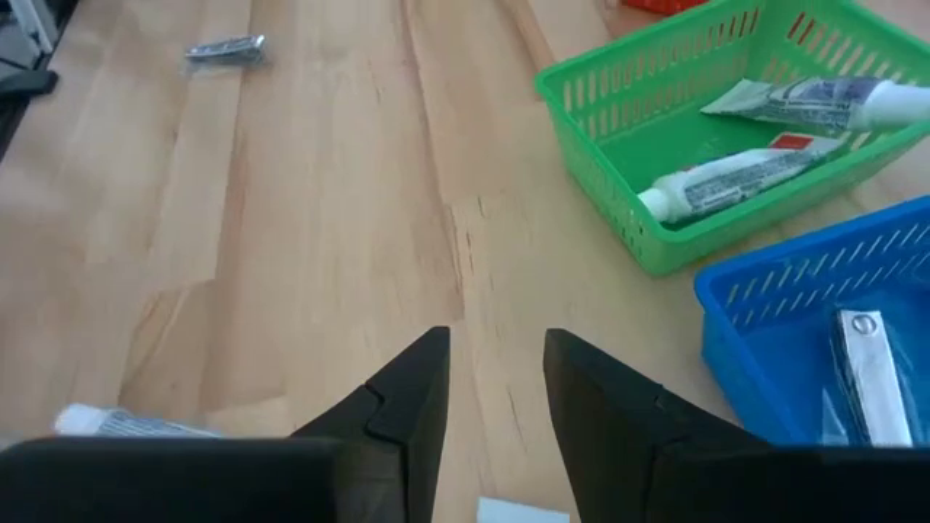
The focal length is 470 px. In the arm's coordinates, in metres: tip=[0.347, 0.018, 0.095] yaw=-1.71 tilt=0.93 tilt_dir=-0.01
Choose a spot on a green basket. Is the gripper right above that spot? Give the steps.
Green basket: pixel (661, 118)
Going straight down, the gripper lands at: (531, 441)
Error right in the image ≈ 0.089 m
Error up in the image ≈ 0.176 m
Image right, in the arm's axes = (cos(yaw), sin(yaw)) = (cos(-1.71), sin(-1.71)) = (-0.139, -0.990)
Image up, in the arm's axes = (-sin(yaw), cos(yaw)) = (0.990, -0.139)
Move = error right × image right + error up × image up = 0.089 × (-0.139, -0.990) + 0.176 × (0.990, -0.139) = (0.162, -0.113) m
Goal = tip + move = (0.347, 0.018) + (0.162, -0.113) = (0.509, -0.095) m
Length of the move = √(0.162² + (-0.113)²) = 0.198 m
Lined up (within 0.02 m)? 0.198 ≥ 0.02, so no
